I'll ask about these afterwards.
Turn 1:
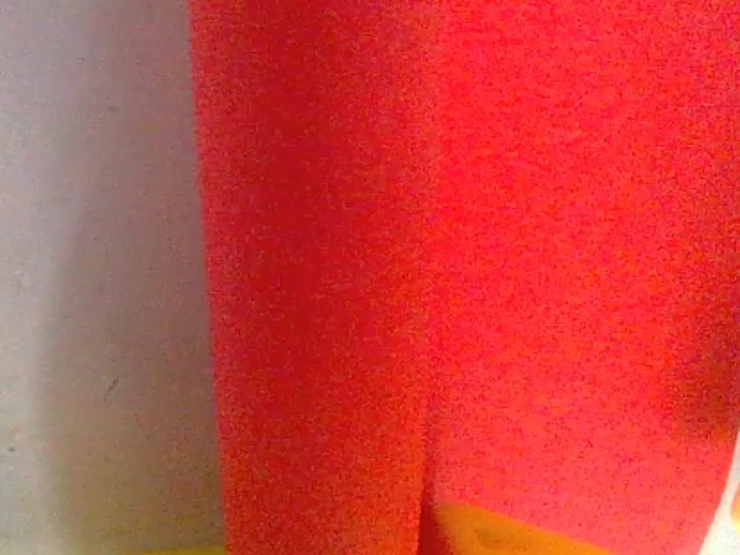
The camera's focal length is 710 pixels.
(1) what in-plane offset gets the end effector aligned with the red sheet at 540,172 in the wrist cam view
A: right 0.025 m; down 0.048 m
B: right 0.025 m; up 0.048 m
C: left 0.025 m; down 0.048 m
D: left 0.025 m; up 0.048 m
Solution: B
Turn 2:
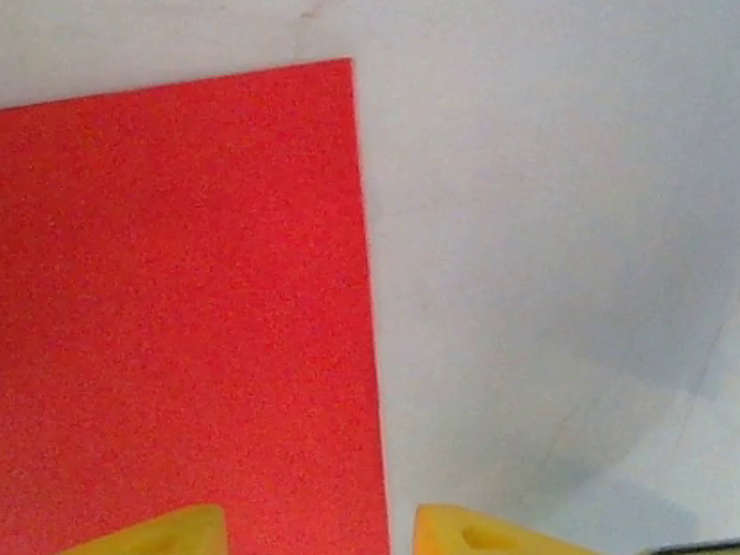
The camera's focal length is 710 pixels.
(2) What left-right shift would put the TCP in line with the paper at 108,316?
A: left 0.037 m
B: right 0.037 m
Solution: A
